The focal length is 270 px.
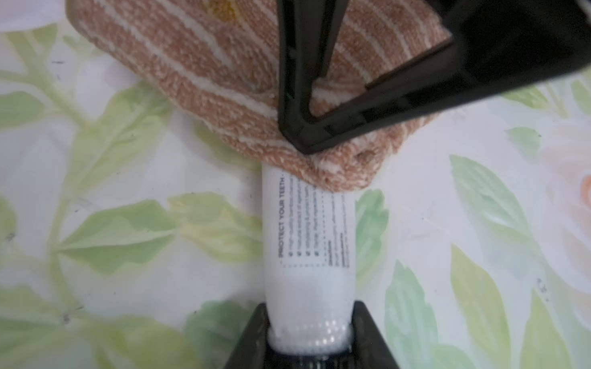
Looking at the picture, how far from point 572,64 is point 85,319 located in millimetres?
138

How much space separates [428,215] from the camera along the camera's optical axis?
0.121m

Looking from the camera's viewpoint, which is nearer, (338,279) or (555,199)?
(338,279)

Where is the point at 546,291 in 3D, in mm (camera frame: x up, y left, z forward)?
(-46, -114, 117)

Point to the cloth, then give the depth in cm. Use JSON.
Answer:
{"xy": [202, 38], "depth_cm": 9.7}

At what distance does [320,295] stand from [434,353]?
55mm

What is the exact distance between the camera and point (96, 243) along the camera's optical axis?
3.99 inches

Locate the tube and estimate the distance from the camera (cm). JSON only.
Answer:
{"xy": [309, 235], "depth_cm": 9.5}

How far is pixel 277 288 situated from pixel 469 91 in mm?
76

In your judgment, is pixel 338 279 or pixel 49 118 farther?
pixel 49 118

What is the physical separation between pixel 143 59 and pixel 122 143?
3.4 centimetres

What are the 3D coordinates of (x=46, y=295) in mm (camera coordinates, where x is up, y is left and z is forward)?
(-34, 80, 96)

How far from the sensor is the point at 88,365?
0.091 metres

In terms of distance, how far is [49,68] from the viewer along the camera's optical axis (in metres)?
0.119

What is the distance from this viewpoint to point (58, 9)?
0.423ft

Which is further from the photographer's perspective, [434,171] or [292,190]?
[434,171]

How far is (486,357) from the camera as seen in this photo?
0.344 feet

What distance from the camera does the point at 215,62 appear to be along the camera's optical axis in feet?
0.323

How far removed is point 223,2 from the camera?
0.111 m
